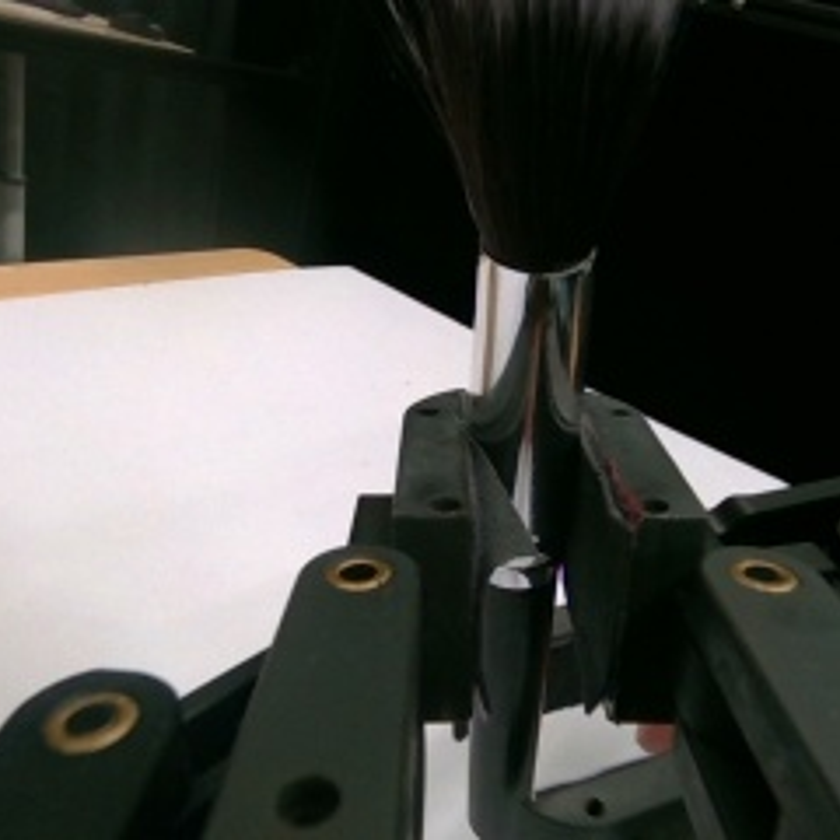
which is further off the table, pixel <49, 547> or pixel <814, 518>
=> pixel <814, 518>
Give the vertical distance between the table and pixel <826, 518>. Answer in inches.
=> about 4.7 inches
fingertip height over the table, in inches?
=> about 5.5 inches
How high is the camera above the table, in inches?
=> about 7.6 inches
